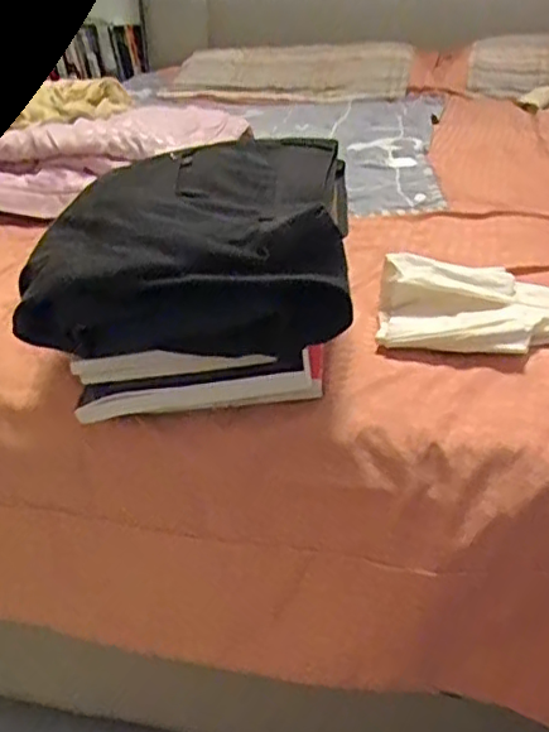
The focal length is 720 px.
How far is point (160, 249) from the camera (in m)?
0.50
